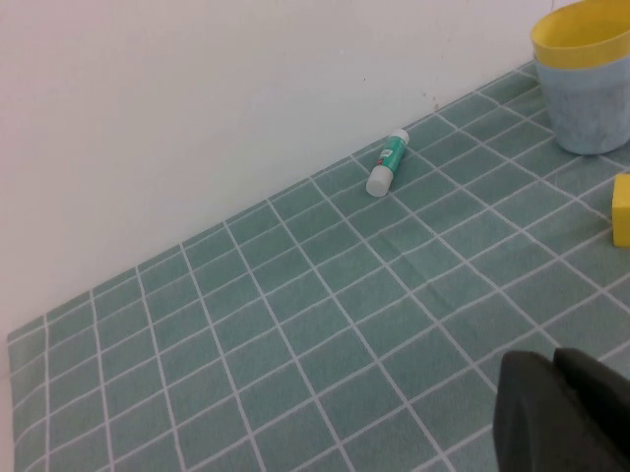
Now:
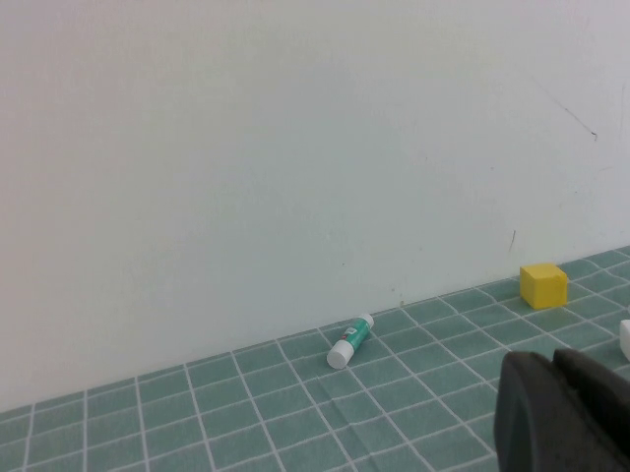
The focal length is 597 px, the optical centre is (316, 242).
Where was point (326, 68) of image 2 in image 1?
out of view
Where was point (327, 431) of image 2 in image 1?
[380, 265]
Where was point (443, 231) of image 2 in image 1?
[471, 13]
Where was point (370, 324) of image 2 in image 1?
[405, 139]
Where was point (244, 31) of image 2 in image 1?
out of view
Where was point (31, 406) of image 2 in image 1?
[89, 292]
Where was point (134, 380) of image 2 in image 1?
[180, 246]
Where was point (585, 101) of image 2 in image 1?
out of view
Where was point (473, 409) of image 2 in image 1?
[531, 212]
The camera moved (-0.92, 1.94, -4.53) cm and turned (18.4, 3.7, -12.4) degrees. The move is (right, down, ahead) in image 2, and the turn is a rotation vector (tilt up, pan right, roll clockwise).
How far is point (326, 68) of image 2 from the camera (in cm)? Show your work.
Match in image 1: out of view, so can't triangulate
Depth ≈ 58.4 cm
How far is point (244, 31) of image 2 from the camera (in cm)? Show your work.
Match in image 1: out of view, so can't triangulate
Depth ≈ 54.9 cm
